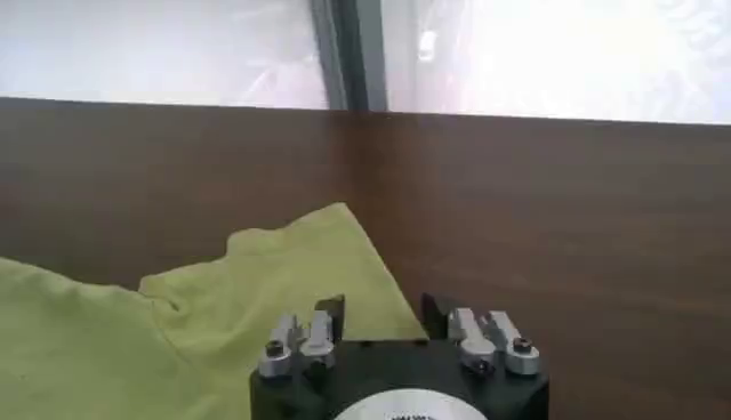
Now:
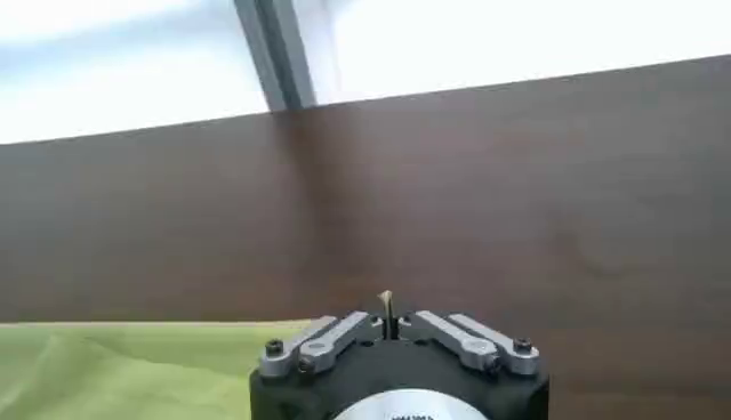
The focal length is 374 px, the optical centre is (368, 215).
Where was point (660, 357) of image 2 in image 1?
out of view
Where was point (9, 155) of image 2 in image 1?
[18, 115]
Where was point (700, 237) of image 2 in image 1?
out of view
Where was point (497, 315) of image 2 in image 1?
out of view
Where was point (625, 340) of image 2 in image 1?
out of view
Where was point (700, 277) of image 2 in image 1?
out of view
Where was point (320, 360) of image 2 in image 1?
moved
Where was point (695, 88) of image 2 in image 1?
out of view
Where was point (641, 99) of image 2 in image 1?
out of view
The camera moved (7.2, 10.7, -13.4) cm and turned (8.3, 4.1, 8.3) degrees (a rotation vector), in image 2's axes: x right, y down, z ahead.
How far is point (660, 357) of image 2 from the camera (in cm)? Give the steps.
In image 1: out of view, so can't triangulate
Estimated depth: about 17.7 cm
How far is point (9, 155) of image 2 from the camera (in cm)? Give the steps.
In image 1: (18, 115)
Lens distortion: small
Corrected for the turn = (18, 115) rotated by (-8.3, -4.1, -8.3) degrees = (-36, 222)
Parallax in y = 222 - 155 = 67 px
Pixels from centre = 222 - 215 = 7 px
Depth = (focal length * move down - pixels from centre * move ahead) / parallax = (374 * 10.7 - 7 * (-13.4)) / 67 = (4001.8 - (-93.8)) / 67 = 4095.6 / 67 = 61.1 cm
